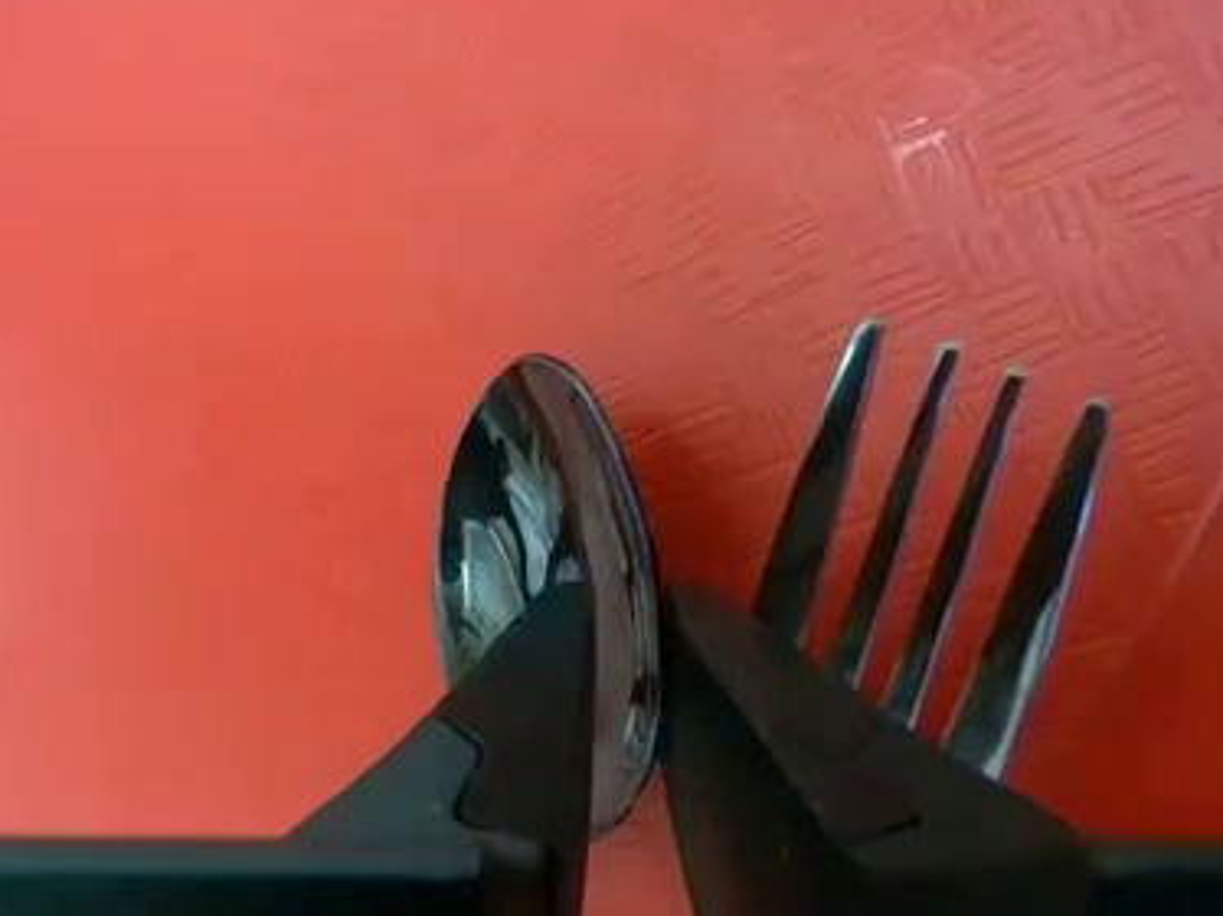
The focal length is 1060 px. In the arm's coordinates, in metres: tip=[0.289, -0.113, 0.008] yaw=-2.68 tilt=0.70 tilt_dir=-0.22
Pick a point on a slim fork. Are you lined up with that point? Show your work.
Slim fork: at (936, 574)
Where the gripper would land if lowered straight down: (676, 618)
Offset right in the image ≈ 0.029 m
Offset up in the image ≈ 0.006 m
Image right, in the arm's axes = (cos(yaw), sin(yaw)) = (cos(-2.68), sin(-2.68)) = (-0.895, -0.445)
Image up, in the arm's axes = (-sin(yaw), cos(yaw)) = (0.445, -0.895)
Move = offset right · image right + offset up · image up = 0.029 · (-0.895, -0.445) + 0.006 · (0.445, -0.895) = (-0.023, -0.018) m
Goal = tip + move = (0.289, -0.113) + (-0.023, -0.018) = (0.266, -0.131) m
Distance to move = √((-0.023)² + (-0.018)²) = 0.029 m
Lined up (within 0.02 m)? 0.029 ≥ 0.02, so no
